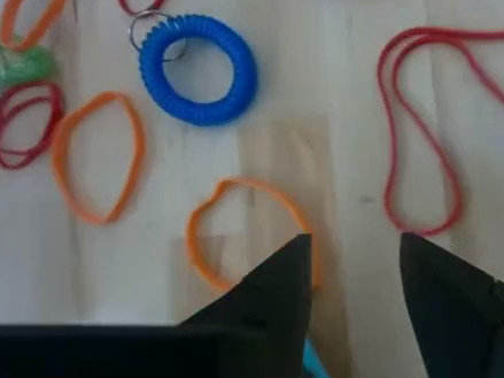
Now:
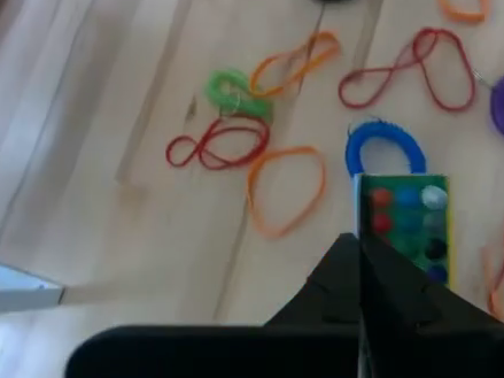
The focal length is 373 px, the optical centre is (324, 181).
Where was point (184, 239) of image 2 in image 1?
[19, 267]
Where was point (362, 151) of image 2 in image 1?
[166, 68]
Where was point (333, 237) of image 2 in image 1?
[176, 197]
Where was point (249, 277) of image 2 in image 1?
[102, 285]
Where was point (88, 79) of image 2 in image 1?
out of view
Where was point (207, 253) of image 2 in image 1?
[48, 273]
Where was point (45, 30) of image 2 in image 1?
out of view
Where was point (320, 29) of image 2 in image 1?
out of view
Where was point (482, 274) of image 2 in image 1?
[370, 173]
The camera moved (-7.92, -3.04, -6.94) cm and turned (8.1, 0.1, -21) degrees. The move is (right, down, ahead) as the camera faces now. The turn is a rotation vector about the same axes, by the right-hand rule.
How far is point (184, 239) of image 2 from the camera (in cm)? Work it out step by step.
Match in image 1: (19, 267)
Lens distortion: too large to triangulate
Depth by eye: about 26.9 cm
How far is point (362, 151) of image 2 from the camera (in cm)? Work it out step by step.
Match in image 1: (166, 68)
Lens distortion: small
With the camera's turn undone = (166, 68) rotated by (-8.1, -0.1, 21) degrees = (211, 76)
Parallax in x = 211 - 362 = -151 px
Pixels from centre = 211 - 324 = -113 px
Depth = (focal length * move right - pixels from centre * move ahead) / parallax = (373 * (-7.92) - (-113) * (-6.94)) / (-151) = (-2954.16 - 784.22) / (-151) = -3738.38 / (-151) = 24.8 cm
